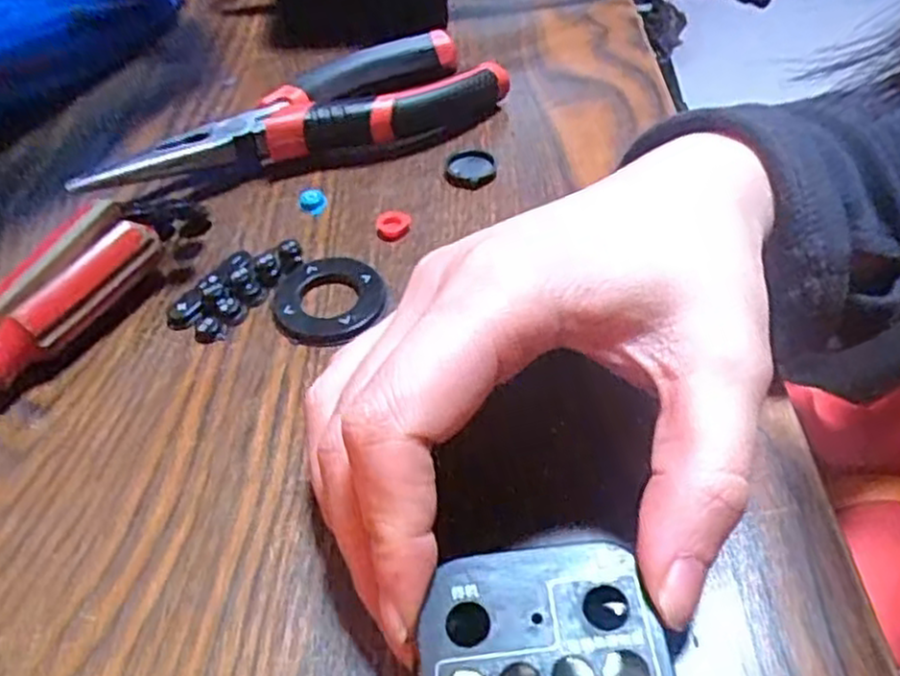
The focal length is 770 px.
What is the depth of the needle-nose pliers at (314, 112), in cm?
27.9
